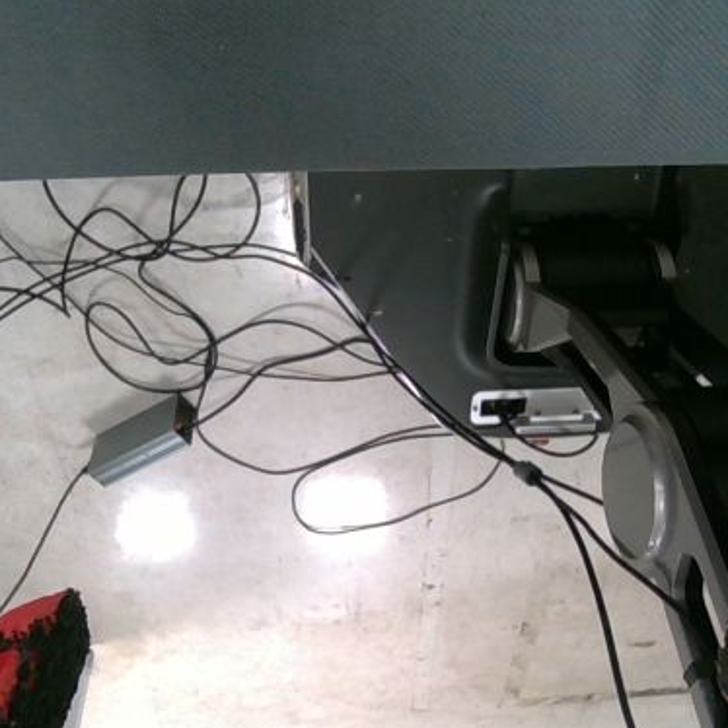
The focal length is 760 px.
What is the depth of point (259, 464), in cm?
151.1
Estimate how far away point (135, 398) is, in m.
1.376
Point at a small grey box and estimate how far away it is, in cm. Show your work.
Pixel: (160, 429)
Endpoints: (87, 466), (194, 413)
Size in the image = sqrt((194 - 87)**2 + (466 - 413)**2) = 119 px
Actual size ~ 22.2 cm
Depth = focal length * actual size / size in the image = 760 * 22.2 / 119 = 141.8 cm
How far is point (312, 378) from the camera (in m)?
1.356
